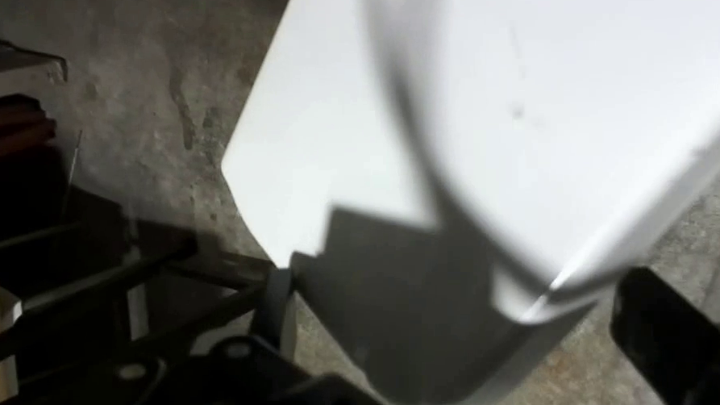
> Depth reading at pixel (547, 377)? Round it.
About 3 ft.
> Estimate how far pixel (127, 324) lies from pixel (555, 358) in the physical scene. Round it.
About 4 ft.
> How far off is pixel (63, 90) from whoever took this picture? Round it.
About 6 ft.
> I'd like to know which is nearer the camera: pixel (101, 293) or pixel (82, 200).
Pixel (101, 293).
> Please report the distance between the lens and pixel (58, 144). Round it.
About 6 ft.
